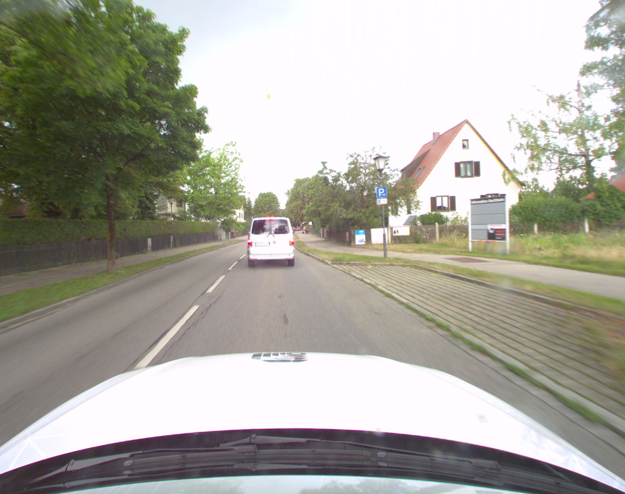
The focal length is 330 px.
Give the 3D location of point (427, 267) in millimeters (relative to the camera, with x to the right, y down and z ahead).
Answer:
(3531, 590, 11012)

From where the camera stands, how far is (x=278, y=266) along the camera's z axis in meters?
13.6

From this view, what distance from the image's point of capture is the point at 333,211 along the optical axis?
22168 millimetres

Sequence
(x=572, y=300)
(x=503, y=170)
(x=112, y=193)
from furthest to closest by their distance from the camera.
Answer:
(x=503, y=170) > (x=112, y=193) > (x=572, y=300)

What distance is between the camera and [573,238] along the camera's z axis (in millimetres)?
18447

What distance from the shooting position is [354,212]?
21172 mm

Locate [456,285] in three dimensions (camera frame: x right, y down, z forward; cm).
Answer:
(327, 87, 824)

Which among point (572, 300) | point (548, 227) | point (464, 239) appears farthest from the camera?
point (548, 227)

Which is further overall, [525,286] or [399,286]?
[399,286]

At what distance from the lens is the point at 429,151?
32394 millimetres

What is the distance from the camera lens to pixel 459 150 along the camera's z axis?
28.2 m

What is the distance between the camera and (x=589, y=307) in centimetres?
570

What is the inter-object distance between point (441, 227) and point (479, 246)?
4952 millimetres

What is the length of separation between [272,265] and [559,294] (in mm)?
9621

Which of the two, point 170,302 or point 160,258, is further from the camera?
point 160,258

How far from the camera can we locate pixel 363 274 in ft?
35.8

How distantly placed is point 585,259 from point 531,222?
40.7ft

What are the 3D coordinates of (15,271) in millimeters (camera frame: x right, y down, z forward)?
(-10739, 906, 10914)

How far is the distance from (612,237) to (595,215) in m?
4.10

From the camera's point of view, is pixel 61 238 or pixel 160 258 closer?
pixel 61 238

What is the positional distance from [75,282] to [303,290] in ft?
24.5

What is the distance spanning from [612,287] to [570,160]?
19.0 m

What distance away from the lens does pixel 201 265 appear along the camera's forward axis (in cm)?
1470
